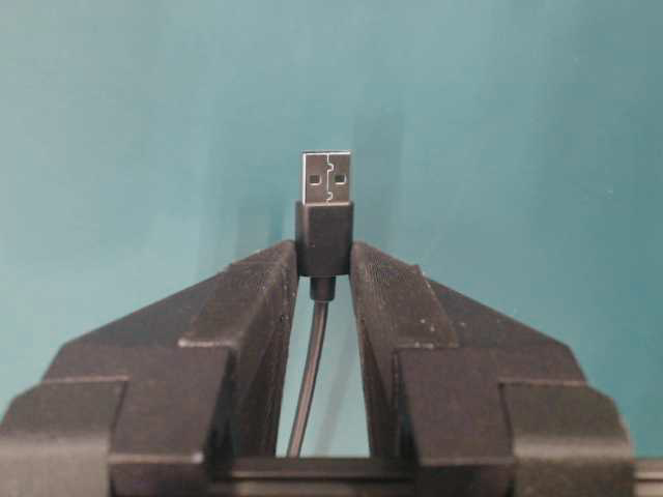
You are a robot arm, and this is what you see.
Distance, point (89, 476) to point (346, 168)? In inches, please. 4.3
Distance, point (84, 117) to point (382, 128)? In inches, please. 2.9
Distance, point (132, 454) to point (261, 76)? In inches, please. 4.7
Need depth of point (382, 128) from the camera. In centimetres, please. 17.7
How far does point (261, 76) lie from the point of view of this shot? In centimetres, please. 16.7
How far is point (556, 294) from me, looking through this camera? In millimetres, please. 204
